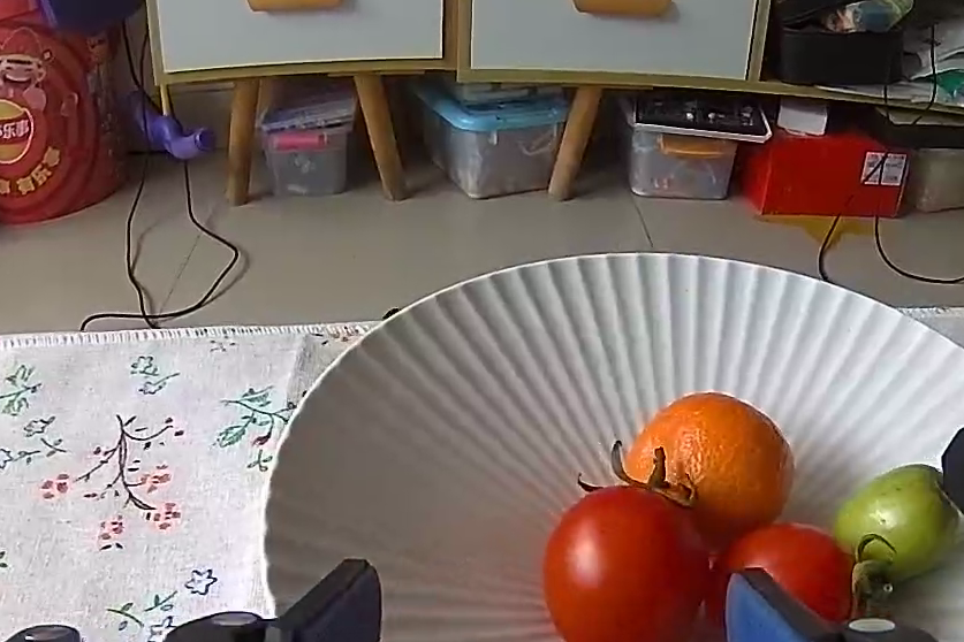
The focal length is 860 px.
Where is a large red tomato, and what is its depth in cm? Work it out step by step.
Pixel: (627, 565)
Endpoints: (543, 574), (711, 574)
Apparent span = 711 - 543 = 168 px
Physical span: about 3.7 cm
Depth = focal length * physical span / apparent span = 860 * 3.7 / 168 = 18.9 cm
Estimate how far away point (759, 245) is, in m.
1.081
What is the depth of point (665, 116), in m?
1.079
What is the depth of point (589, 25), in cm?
97.2
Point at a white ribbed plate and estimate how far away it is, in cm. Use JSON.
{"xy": [435, 451], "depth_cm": 21.9}
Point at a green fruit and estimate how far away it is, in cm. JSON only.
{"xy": [902, 524], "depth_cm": 18.3}
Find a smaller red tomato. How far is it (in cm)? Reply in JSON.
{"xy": [806, 560], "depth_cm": 17.6}
